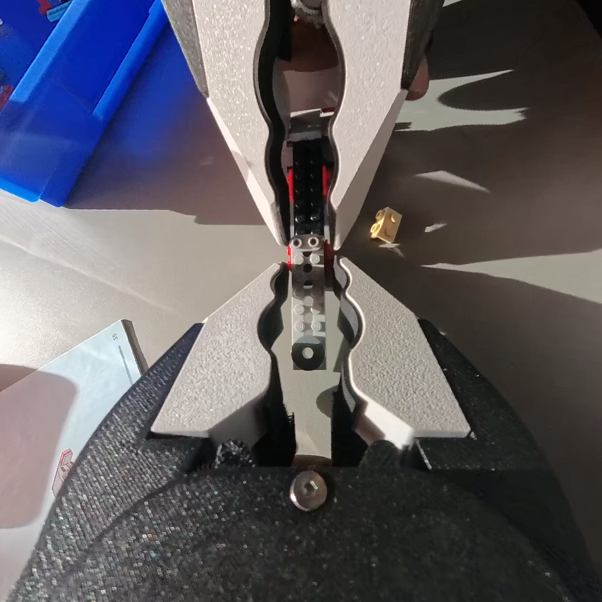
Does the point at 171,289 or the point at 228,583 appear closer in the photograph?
the point at 228,583

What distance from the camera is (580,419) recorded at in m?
0.119

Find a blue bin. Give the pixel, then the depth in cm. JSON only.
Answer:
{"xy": [75, 73], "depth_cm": 15.9}

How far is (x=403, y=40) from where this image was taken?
3.36 inches

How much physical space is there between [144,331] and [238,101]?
126 mm

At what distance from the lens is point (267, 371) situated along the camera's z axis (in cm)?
7.8

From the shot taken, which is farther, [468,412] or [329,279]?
[329,279]

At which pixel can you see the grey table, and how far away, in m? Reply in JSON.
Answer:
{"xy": [75, 267], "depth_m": 0.182}

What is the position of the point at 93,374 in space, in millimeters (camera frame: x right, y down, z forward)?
(-114, 40, 163)

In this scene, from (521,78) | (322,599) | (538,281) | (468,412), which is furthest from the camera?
(521,78)

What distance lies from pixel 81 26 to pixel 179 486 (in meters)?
0.230

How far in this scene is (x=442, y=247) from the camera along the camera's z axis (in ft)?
0.475

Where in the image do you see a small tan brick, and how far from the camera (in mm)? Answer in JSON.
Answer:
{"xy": [387, 228], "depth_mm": 145}

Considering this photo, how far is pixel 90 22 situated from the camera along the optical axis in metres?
0.159

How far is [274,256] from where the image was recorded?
0.160m

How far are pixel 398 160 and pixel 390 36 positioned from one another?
0.259 ft

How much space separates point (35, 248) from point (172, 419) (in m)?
0.198

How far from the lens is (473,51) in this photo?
16.6 cm

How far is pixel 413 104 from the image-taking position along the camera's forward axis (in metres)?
0.165

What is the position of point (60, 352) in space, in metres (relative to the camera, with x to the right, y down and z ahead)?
(-0.137, 0.029, 0.171)
